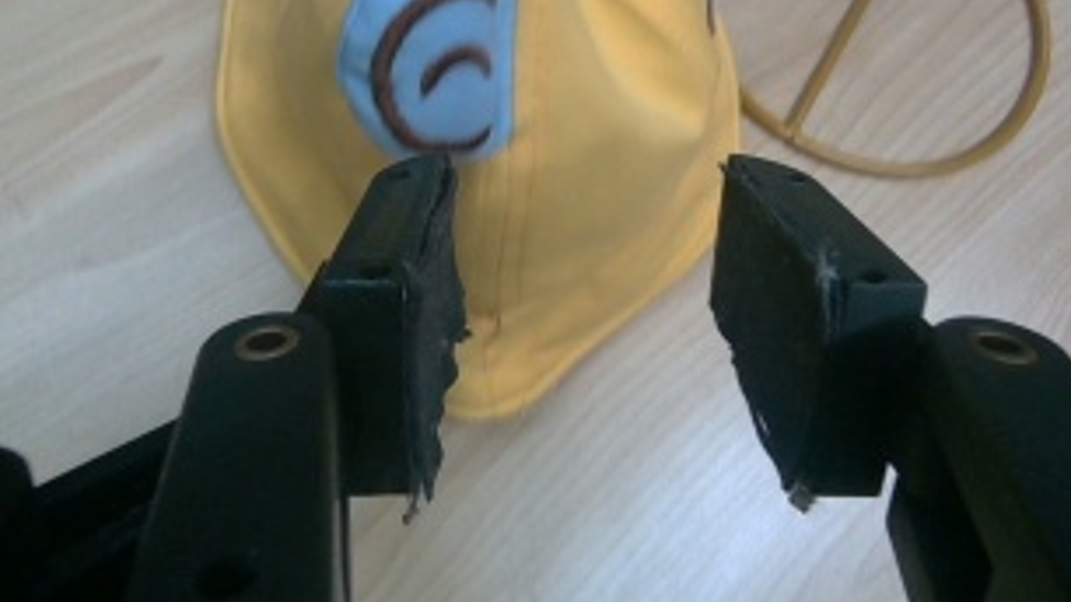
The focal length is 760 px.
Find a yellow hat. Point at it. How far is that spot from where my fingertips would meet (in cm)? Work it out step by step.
Where the fingertips would meet: pixel (582, 243), depth ≈ 11.4 cm
Yellow hat: pixel (470, 12), depth ≈ 14.1 cm
Forward = object depth - fingertip depth = 14.1 - 11.4 = 2.7 cm
Right of the fingertips ≈ -1.8 cm
Down from the fingertips ≈ -4.1 cm
Total distance = sqrt(forward^2 + right^2 + down^2) = sqrt(2.7^2 + (-1.8)^2 + (-4.1)^2) = 5.2 cm
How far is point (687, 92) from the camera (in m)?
0.195
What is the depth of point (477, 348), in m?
0.211
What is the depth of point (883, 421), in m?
0.076
